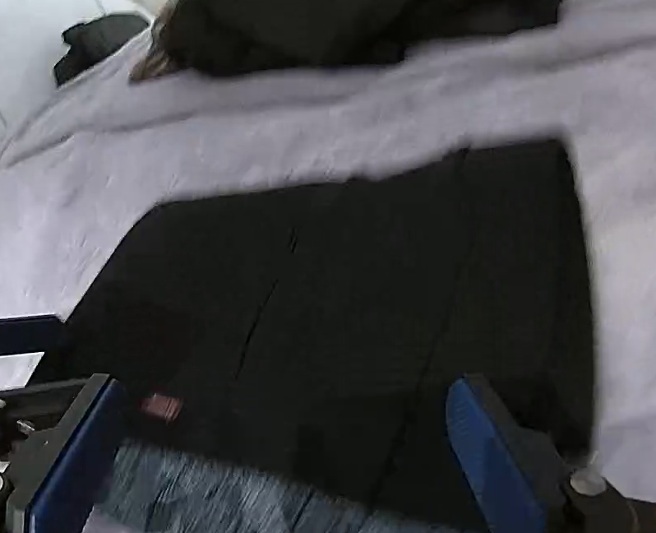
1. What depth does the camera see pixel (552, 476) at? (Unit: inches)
about 3.0 in
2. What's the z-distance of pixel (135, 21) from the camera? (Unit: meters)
about 1.717 m
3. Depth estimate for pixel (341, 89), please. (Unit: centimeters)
about 45.1 cm
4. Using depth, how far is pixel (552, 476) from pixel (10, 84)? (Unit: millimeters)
about 1983 mm
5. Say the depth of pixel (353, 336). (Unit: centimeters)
about 17.0 cm
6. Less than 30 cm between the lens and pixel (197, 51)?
no
